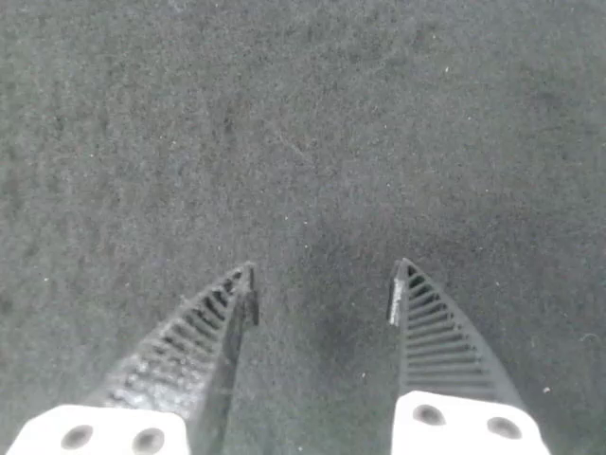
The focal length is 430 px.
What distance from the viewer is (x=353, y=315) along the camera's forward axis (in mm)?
149

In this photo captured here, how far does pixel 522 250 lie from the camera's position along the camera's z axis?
0.15 m

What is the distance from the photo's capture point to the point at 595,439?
0.453 ft

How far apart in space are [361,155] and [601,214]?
0.09 metres

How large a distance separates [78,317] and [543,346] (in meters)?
0.16

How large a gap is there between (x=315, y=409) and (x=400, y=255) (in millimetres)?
59

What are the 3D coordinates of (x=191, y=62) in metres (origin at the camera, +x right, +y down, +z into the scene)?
(-0.041, -0.062, 0.167)

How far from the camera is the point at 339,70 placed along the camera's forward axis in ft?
0.54

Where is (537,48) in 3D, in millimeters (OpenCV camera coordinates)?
(89, -64, 161)

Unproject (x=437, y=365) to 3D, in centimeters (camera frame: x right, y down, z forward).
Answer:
(2.9, 3.0, 9.0)

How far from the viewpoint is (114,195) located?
16.1 cm

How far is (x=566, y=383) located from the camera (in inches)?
5.58

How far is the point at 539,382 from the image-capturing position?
14.2 cm

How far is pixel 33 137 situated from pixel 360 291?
137 millimetres

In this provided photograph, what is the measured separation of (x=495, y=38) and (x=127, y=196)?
0.15 m

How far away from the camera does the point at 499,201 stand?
15.3cm

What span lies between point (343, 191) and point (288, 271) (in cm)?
3.5

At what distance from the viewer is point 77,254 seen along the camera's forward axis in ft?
0.52
